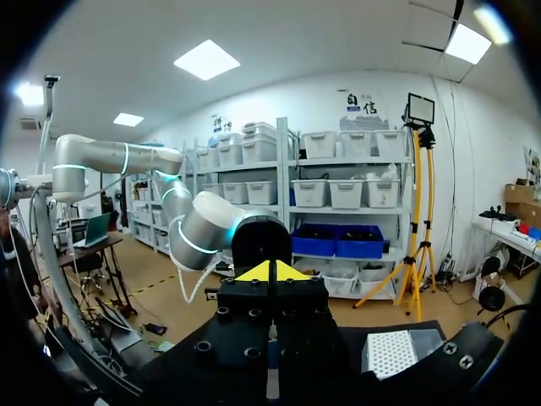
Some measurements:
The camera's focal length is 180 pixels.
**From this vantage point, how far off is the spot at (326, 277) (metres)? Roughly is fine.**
1.42

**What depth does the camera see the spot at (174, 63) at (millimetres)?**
1380

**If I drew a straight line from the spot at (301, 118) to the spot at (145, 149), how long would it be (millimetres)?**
1923

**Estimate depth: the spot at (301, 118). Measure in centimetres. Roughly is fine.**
204

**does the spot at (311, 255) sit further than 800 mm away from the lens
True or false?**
true

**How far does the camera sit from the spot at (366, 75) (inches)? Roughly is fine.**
64

